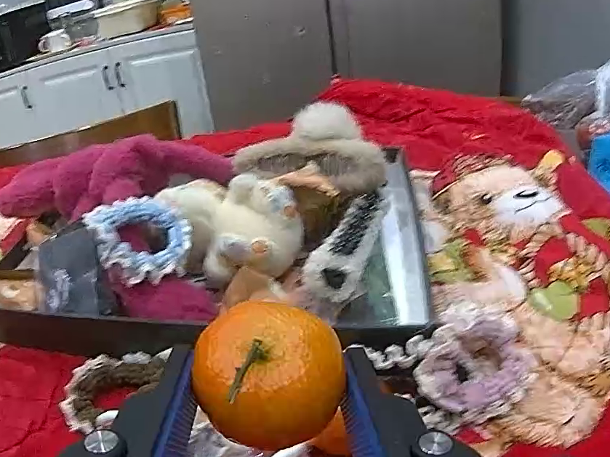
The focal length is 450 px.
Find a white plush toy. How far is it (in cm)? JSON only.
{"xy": [257, 226], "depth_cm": 27.7}
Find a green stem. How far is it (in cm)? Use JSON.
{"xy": [257, 354], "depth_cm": 10.1}
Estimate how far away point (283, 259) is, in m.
0.28
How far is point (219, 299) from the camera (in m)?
0.26
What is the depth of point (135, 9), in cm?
161.2
